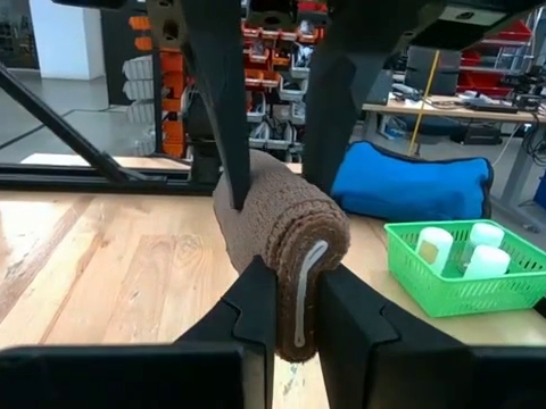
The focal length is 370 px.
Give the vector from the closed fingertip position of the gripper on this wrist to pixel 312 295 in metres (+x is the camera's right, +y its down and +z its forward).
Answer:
(0.004, 0.003, -0.020)

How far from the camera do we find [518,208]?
279.3 centimetres

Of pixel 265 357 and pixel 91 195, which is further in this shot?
pixel 91 195

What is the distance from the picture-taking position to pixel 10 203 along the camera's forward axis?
0.518 m

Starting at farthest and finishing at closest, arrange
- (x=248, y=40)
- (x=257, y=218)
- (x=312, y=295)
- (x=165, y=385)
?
(x=248, y=40), (x=257, y=218), (x=312, y=295), (x=165, y=385)

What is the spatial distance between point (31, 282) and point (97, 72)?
15.901 feet

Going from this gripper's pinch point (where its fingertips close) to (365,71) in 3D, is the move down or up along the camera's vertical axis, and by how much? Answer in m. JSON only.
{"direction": "up", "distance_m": 0.063}

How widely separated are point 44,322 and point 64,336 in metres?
0.031

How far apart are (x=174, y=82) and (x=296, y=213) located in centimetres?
267.2

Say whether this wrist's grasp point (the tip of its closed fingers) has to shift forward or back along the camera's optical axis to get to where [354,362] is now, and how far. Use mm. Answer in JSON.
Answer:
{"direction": "back", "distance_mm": 45}

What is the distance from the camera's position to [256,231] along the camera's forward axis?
0.351 feet

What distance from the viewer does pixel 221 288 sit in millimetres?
393

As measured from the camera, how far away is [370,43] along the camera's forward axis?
0.394 ft

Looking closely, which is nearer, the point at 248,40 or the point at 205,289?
the point at 205,289

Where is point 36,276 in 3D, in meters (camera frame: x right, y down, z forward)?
(-0.253, 0.078, 0.378)

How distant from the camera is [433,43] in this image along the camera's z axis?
0.546 ft

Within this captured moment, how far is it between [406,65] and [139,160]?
2.819 meters

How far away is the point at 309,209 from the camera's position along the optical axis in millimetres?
98

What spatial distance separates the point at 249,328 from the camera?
0.062m

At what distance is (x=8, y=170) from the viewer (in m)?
0.579

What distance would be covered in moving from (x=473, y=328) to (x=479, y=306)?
0.024 meters

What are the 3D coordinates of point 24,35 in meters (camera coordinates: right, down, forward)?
(-3.024, -2.053, 4.275)

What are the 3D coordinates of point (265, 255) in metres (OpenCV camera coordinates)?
(-0.002, 0.013, 0.097)

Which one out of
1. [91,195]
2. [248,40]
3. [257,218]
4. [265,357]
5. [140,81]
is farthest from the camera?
[140,81]

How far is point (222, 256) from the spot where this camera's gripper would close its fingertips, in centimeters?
34.9

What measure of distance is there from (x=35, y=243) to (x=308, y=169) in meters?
0.431

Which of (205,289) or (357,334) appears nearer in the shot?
(357,334)
